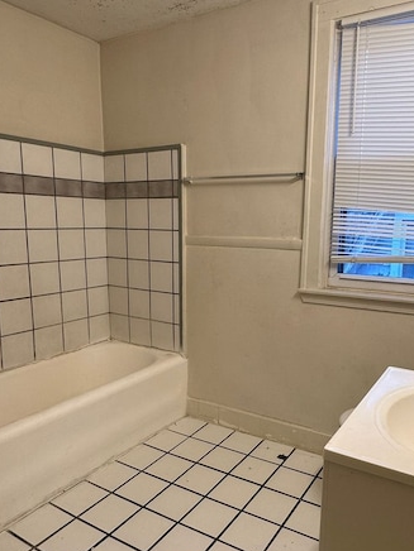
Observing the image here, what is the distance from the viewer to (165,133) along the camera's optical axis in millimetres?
2539

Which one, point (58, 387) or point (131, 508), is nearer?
point (131, 508)

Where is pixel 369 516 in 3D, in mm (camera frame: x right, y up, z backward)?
(312, -465, -755)

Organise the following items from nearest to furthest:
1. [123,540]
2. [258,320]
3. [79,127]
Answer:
[123,540]
[258,320]
[79,127]

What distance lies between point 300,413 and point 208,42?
205 cm

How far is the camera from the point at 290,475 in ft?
6.49

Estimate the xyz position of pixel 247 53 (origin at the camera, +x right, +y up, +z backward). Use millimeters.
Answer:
(219, 1116, -2189)

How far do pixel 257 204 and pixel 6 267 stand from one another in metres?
1.40

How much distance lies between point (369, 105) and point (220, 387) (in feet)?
5.55

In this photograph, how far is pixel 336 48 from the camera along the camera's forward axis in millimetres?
1950

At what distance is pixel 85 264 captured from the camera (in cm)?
279

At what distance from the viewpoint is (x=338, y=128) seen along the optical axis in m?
1.99

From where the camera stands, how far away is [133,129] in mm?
2686

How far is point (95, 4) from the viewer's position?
2.29 m

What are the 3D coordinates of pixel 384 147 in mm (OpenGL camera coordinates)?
(810, 574, -1866)

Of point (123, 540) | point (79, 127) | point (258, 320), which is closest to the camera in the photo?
point (123, 540)

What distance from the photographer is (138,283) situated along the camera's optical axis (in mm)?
2779

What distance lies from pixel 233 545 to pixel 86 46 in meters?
2.80

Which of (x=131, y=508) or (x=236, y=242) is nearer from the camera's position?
(x=131, y=508)

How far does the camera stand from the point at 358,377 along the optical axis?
1.99m

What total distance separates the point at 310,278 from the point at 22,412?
175 cm

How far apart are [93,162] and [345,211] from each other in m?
1.64
